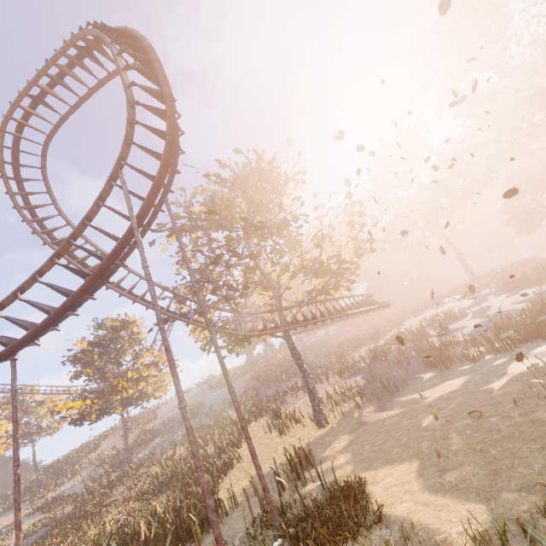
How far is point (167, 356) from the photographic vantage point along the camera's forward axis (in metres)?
6.86

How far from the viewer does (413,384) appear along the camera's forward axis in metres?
17.0

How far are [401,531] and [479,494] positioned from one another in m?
1.71

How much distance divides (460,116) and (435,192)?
379 inches

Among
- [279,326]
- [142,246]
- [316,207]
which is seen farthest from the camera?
[279,326]

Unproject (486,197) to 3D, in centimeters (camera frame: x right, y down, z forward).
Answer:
(4770, -1685, 6094)

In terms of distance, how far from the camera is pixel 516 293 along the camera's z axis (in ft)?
85.0

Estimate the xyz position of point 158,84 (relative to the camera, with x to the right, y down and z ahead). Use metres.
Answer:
(-4.57, -7.52, 10.87)

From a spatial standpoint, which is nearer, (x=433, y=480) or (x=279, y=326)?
(x=433, y=480)

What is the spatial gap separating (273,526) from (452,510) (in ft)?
14.9

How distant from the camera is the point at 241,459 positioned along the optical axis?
17750mm

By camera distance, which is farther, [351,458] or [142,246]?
[351,458]

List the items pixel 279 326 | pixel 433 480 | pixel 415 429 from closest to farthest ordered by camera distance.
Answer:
pixel 433 480 < pixel 415 429 < pixel 279 326

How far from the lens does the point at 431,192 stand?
38344mm

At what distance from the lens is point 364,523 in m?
5.91

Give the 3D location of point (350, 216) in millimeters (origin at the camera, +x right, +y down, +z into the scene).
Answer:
(5214, -3832, 18438)

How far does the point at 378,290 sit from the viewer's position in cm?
7300

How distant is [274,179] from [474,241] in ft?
203

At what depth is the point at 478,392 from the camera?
1066 centimetres

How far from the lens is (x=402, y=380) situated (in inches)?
717

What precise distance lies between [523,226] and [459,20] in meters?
33.7

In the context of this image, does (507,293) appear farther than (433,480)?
Yes

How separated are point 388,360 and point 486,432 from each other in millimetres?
16327
